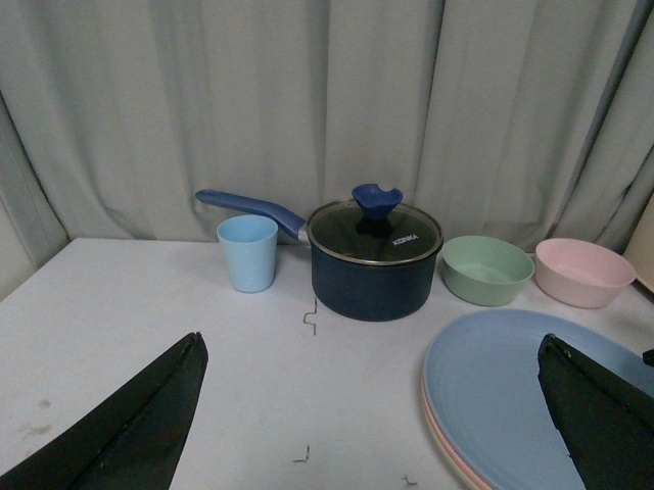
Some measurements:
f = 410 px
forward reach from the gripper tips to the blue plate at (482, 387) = 20 centimetres
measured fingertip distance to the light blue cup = 42 centimetres
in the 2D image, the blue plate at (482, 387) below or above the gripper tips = below
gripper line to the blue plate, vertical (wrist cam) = down: 25 centimetres
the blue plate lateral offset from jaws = right: 14 centimetres
